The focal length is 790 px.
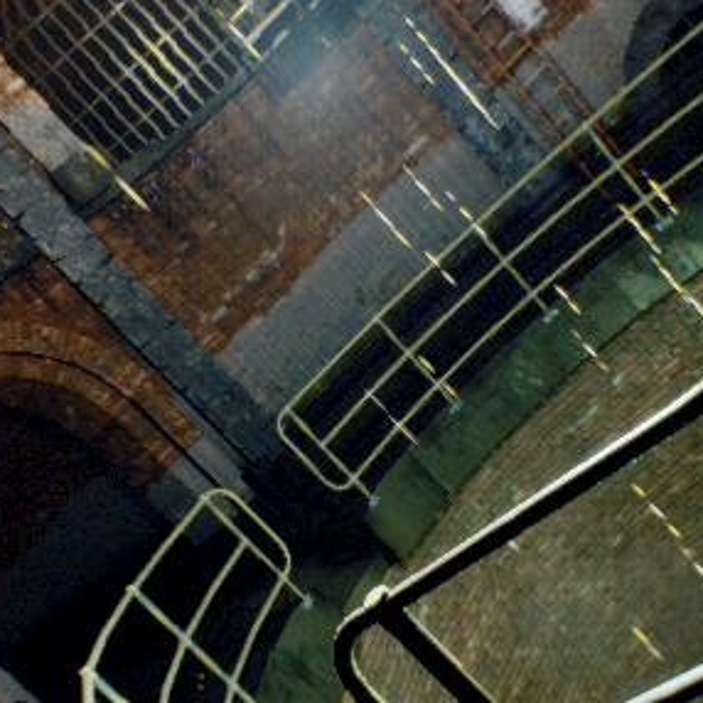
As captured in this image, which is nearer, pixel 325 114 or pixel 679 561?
pixel 679 561

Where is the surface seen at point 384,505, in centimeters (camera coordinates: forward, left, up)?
(783, -34, -159)

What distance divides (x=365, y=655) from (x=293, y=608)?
3.40 feet

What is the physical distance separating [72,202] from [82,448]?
378 cm

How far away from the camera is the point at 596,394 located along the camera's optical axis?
8942 mm

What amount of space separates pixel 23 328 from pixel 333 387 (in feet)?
13.9

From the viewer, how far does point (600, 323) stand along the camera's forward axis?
8561 mm

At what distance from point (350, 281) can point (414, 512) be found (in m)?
4.79

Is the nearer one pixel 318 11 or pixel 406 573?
pixel 406 573

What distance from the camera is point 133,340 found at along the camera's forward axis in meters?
10.7

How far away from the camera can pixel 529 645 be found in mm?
8390

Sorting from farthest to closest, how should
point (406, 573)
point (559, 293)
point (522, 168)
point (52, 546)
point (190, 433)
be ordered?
point (52, 546) → point (522, 168) → point (190, 433) → point (559, 293) → point (406, 573)

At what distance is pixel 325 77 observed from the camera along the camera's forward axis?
38.4 ft

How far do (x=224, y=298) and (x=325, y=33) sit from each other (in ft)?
13.1

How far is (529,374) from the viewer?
861cm

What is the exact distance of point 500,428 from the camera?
8536 millimetres

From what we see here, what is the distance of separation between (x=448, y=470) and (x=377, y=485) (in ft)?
2.89

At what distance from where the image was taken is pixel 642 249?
27.2ft

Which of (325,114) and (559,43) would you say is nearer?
(559,43)

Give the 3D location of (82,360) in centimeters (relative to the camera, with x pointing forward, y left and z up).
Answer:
(1035, 351, -17)

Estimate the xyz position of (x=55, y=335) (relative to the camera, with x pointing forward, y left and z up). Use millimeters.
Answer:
(10281, 3826, 150)

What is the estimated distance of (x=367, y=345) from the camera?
39.0 feet

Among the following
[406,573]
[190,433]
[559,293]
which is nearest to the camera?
[406,573]
